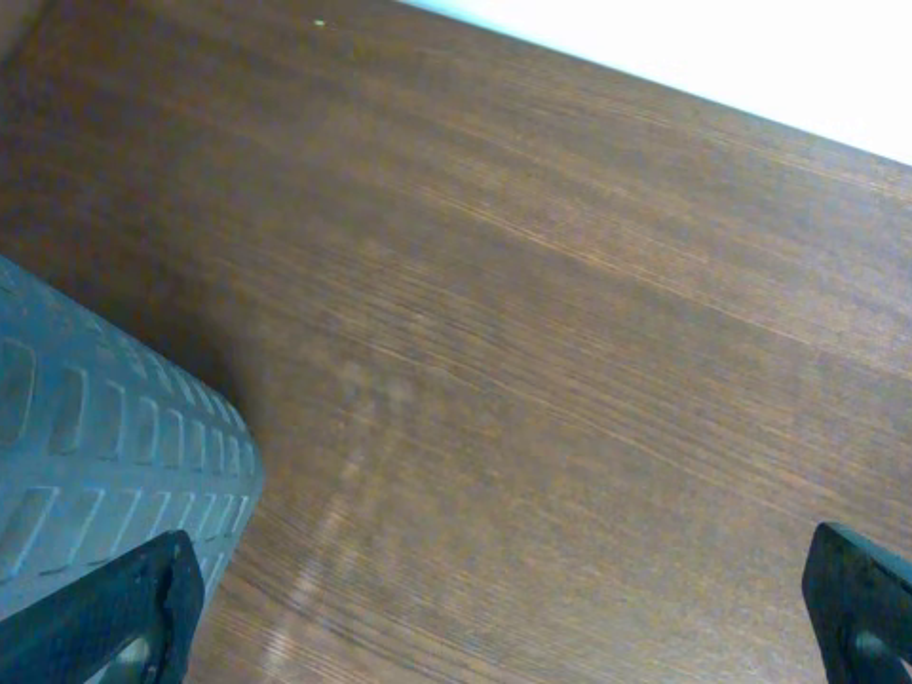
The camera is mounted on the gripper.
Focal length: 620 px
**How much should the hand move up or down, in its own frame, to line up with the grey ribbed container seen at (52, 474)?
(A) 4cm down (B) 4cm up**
A

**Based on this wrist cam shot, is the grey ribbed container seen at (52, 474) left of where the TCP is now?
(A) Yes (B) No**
A

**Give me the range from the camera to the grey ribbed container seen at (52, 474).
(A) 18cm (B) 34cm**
A

